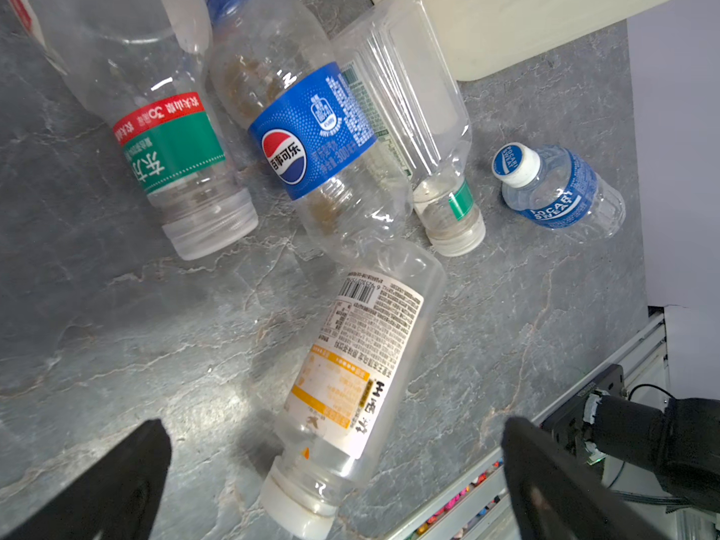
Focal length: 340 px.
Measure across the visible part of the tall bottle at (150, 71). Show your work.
Physical span ≈ 5.5 cm
Opposite edges: (88, 109), (210, 36)
Span in pixels = √((210 - 88)² + (109 - 36)²) = 142 px
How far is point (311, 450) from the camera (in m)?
0.162
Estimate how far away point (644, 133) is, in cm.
53.2
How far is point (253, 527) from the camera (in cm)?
19.5
